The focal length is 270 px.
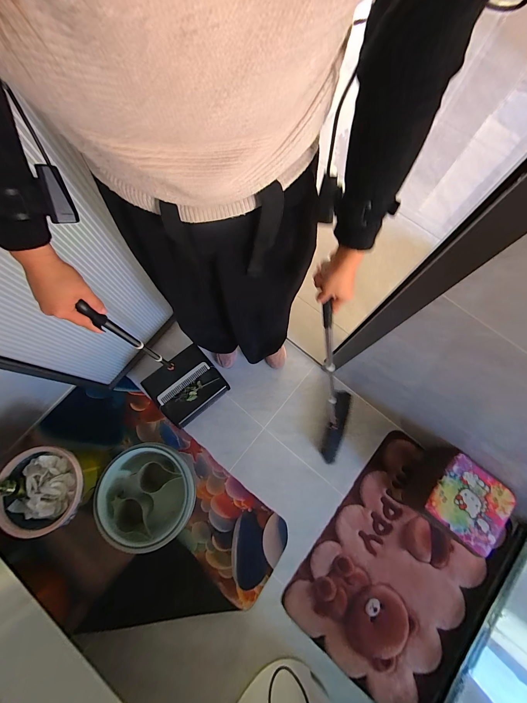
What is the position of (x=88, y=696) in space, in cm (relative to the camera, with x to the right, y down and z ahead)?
(-46.2, 90.8, 72.5)

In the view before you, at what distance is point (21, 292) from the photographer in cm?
65.4

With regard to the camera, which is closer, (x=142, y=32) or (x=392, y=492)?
(x=142, y=32)

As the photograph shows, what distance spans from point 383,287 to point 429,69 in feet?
4.17

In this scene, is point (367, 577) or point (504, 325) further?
point (367, 577)

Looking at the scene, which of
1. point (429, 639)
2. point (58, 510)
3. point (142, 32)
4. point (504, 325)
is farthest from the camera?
point (429, 639)

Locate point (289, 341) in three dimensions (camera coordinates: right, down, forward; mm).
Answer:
(124, -49, 1304)

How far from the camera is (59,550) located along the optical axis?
1168mm

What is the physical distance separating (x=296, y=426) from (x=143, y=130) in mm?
1152

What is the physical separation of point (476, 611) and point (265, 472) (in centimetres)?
94.1

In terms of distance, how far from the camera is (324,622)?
105.0 centimetres

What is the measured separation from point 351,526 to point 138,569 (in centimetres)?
94.4

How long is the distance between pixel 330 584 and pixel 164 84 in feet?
4.75

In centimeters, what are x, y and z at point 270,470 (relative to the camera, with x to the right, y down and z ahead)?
(3.0, 50.4, 116.6)

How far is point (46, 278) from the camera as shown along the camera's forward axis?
1.295 ft

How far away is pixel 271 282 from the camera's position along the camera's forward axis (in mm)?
668

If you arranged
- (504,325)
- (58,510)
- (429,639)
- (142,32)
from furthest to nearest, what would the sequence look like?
(429,639)
(58,510)
(504,325)
(142,32)

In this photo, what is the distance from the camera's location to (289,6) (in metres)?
0.14

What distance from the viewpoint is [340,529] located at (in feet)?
3.69

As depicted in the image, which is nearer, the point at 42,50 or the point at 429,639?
the point at 42,50

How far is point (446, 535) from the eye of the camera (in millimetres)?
1119

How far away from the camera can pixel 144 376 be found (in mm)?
1221

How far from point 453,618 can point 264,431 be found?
990 millimetres
